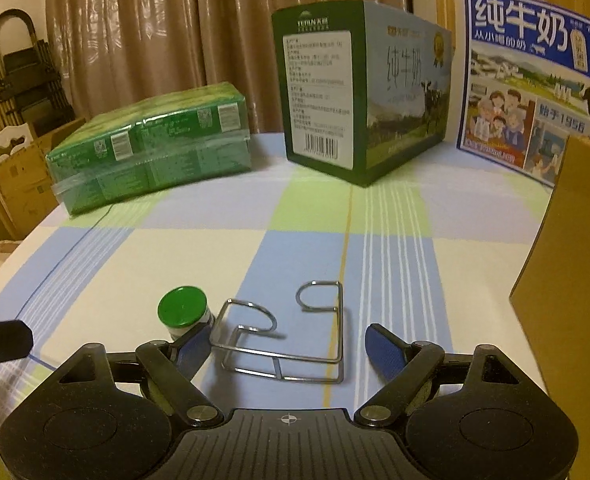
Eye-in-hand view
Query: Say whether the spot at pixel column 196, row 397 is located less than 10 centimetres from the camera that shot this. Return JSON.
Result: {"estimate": true}
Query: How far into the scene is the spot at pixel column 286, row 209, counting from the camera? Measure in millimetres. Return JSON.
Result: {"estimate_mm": 285}
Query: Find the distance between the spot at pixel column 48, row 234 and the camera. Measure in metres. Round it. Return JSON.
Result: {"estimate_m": 0.29}
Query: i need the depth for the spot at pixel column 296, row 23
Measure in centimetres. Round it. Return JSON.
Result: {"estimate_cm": 26}
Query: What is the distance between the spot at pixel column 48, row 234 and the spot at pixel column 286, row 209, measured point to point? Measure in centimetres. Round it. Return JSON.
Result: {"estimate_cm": 32}
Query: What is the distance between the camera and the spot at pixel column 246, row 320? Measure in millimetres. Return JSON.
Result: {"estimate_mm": 183}
